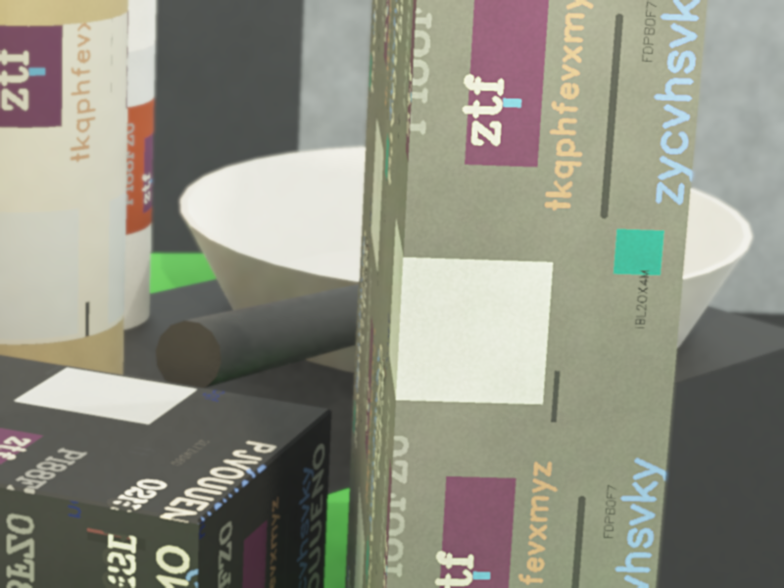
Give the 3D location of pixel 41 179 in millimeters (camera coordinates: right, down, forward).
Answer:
(-118, -38, 762)

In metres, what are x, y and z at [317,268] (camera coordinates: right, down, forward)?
(-0.033, -0.012, 1.014)

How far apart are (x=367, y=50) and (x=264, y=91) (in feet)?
4.43

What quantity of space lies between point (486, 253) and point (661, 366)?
0.145 ft

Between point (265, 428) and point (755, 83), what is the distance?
3.58 metres

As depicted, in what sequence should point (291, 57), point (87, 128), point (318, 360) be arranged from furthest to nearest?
point (291, 57)
point (318, 360)
point (87, 128)

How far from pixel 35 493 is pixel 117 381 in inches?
3.50

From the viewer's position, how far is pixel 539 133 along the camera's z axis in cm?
45.7

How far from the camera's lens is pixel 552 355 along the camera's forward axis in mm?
471

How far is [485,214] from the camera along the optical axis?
1.514ft

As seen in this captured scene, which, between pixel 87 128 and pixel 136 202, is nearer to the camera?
pixel 87 128

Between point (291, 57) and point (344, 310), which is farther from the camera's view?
point (291, 57)

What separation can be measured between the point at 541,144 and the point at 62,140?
13.21 inches

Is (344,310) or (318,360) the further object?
(318,360)

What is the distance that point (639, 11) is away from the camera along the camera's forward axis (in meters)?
0.45

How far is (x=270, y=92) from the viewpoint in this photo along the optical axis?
274.3 cm

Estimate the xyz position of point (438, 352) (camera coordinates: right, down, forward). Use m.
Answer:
(0.010, 0.012, 0.469)

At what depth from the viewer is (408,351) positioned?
46.9 centimetres

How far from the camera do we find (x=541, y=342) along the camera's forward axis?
1.542ft

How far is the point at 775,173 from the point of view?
4176 millimetres

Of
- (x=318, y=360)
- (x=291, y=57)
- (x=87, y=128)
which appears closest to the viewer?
(x=87, y=128)

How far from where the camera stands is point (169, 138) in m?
2.74

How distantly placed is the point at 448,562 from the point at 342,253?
56.2 cm
